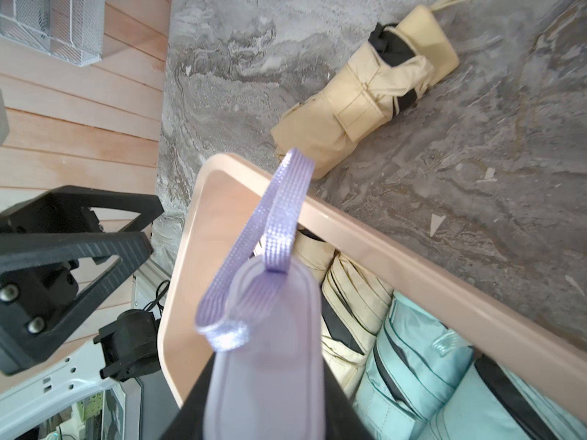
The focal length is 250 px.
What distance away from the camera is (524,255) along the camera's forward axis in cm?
19.7

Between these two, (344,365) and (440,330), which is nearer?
(440,330)

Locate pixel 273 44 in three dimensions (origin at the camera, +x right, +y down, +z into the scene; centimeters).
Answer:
(-2.9, -22.4, 33.4)

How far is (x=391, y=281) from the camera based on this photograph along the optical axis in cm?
11.1

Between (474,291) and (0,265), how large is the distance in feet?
0.647

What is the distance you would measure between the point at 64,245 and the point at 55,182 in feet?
1.720

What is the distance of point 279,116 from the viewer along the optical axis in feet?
1.081

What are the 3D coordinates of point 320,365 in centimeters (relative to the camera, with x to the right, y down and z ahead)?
(0.7, 3.7, 6.8)

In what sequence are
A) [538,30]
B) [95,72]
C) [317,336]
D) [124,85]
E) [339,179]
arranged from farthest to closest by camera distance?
[124,85], [95,72], [339,179], [538,30], [317,336]

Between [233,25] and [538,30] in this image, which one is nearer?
[538,30]

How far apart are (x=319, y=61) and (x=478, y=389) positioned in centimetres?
31.3

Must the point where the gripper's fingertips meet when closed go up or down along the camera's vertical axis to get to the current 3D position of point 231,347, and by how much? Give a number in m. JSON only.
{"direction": "up", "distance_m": 0.018}

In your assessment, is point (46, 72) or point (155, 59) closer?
point (46, 72)

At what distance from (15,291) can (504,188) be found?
309mm

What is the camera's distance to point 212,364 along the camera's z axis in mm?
71

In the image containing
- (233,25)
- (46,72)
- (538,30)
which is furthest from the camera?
(46,72)

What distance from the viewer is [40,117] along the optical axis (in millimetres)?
422

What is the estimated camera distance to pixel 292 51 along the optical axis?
315 mm

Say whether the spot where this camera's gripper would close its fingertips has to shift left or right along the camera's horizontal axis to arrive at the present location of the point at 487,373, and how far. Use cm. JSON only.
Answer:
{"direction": "right", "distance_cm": 13.2}

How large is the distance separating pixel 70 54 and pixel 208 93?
0.914 ft

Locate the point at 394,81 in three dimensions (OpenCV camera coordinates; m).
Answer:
(0.077, -0.100, 0.198)

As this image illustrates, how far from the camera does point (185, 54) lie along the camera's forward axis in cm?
46.9

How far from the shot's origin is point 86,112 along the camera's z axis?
476 mm

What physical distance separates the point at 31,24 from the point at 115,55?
0.474 feet

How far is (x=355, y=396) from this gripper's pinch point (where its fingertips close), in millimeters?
195

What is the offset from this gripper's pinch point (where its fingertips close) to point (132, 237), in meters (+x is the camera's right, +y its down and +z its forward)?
(-0.079, -0.041, 0.032)

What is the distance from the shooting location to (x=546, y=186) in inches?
7.49
